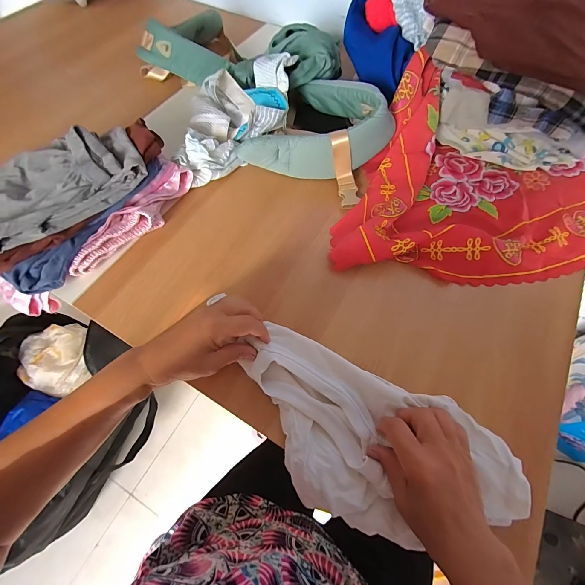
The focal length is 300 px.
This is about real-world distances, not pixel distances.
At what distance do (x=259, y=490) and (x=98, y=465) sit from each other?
0.52 meters

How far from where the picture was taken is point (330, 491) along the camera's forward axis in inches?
12.18

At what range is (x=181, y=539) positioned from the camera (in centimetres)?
40.1

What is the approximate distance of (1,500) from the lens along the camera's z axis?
0.26 meters

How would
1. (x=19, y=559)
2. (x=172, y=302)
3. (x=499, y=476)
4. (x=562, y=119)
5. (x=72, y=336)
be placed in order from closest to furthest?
1. (x=499, y=476)
2. (x=172, y=302)
3. (x=562, y=119)
4. (x=19, y=559)
5. (x=72, y=336)

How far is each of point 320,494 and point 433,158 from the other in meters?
0.55

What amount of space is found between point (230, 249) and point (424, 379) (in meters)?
0.32

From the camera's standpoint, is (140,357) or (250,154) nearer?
(140,357)

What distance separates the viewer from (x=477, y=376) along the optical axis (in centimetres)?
37.2

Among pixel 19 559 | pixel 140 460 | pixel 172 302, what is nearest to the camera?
pixel 172 302

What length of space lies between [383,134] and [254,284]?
0.32 metres

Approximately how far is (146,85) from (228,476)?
0.86 meters

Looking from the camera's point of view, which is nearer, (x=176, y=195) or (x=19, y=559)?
(x=176, y=195)

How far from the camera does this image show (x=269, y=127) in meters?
0.52

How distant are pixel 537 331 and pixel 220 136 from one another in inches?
22.48

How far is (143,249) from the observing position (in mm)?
453

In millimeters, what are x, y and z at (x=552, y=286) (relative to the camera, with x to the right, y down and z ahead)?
(370, -9, 432)

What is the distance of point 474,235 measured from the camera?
0.43m

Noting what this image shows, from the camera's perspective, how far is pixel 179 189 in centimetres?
49.1

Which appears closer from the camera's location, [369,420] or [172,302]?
[369,420]

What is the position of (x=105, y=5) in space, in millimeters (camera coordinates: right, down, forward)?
(-519, -798, 843)

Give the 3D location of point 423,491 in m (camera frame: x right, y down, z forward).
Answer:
(0.111, 0.169, 0.258)

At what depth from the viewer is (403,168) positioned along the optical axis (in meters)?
0.50
